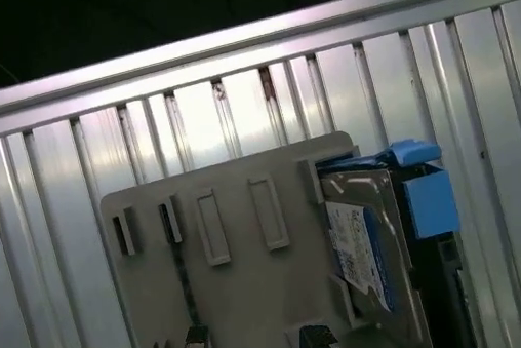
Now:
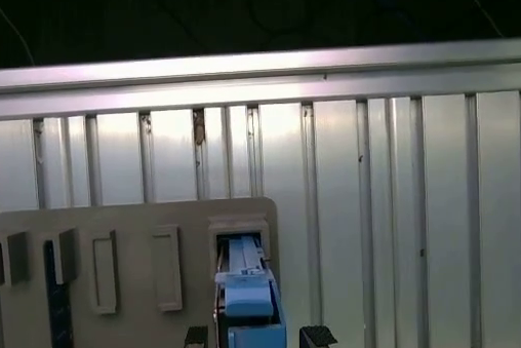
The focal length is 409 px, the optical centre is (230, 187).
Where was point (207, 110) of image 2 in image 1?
[271, 67]
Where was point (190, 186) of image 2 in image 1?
[269, 137]
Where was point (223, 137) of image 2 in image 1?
[289, 88]
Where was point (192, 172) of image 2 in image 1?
[268, 125]
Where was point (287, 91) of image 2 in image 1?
[337, 36]
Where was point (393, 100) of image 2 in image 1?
[430, 25]
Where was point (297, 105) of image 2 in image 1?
[349, 46]
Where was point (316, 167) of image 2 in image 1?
[376, 98]
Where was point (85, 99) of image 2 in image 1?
[160, 79]
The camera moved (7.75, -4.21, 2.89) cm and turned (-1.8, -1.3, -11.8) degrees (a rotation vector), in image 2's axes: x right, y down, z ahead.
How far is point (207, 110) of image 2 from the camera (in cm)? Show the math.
Same point in image 1: (271, 67)
Lens distortion: small
Corrected for the turn = (271, 67) rotated by (1.8, 1.3, 11.8) degrees = (306, 65)
Disparity in x = 306 - 207 = 99 px
Pixels from centre = 306 - 230 = 76 px
Depth = (focal length * move right - pixels from centre * move ahead) / disparity = (409 * 7.75 - 76 * 2.89) / 99 = (3169.75 - 219.64) / 99 = 2950.11 / 99 = 29.8 cm
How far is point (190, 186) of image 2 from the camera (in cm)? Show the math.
Same point in image 1: (269, 137)
Lens distortion: small
Corrected for the turn = (269, 137) rotated by (1.8, 1.3, 11.8) degrees = (289, 134)
Disparity in x = 289 - 190 = 99 px
Pixels from centre = 289 - 230 = 59 px
Depth = (focal length * move right - pixels from centre * move ahead) / disparity = (409 * 7.75 - 59 * 2.89) / 99 = (3169.75 - 170.51) / 99 = 2999.24 / 99 = 30.3 cm
